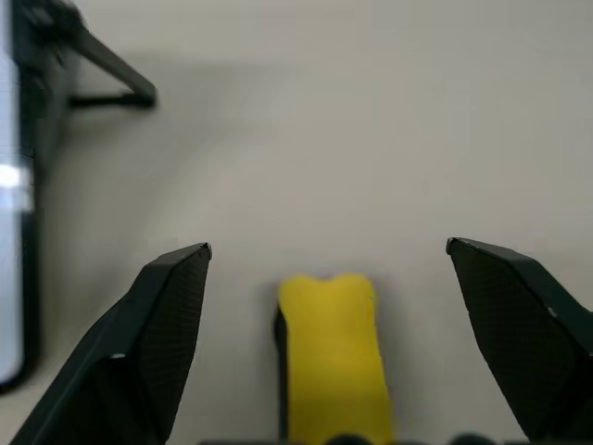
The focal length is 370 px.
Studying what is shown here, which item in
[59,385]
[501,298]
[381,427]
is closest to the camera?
[59,385]

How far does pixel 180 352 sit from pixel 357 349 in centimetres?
6.1

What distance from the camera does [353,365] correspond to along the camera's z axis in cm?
11.4

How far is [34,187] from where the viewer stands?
117 millimetres

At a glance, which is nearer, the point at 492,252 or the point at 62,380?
the point at 62,380

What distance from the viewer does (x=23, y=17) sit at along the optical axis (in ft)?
0.382

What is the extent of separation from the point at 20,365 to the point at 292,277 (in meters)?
0.091

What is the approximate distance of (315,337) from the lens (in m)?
0.118

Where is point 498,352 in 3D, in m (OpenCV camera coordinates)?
(0.045, 0.029, 0.080)

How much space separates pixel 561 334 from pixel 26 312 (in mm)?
136

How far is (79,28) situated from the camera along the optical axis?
0.131 metres

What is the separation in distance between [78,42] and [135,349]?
12.3 cm

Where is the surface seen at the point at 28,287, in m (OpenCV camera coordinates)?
(-0.081, 0.020, 0.111)

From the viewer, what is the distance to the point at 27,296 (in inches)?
4.35

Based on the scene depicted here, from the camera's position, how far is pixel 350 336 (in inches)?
4.68

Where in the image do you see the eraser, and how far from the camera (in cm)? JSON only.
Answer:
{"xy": [333, 351], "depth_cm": 11.6}

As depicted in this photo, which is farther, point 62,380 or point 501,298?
point 501,298

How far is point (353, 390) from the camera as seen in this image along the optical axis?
0.362ft
